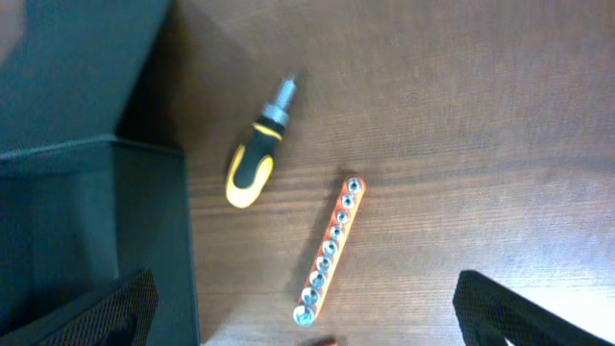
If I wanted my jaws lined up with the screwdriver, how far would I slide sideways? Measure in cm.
left 4.3

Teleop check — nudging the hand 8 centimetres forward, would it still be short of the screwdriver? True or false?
True.

